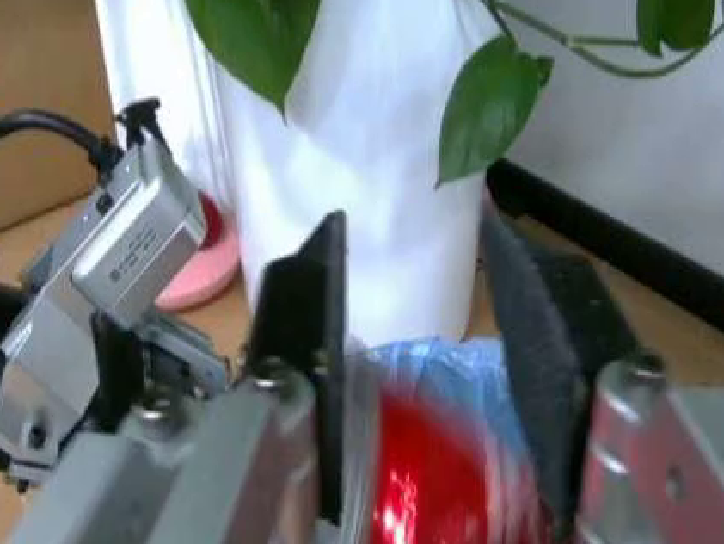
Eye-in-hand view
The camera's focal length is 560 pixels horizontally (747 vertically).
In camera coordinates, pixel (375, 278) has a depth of 653 millimeters.
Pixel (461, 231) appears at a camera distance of 699 millimeters.
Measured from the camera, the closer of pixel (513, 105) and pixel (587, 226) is pixel (513, 105).
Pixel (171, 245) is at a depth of 275 millimeters.
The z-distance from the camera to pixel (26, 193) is 1022 millimeters.
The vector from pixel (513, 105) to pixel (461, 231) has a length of 294 millimeters.
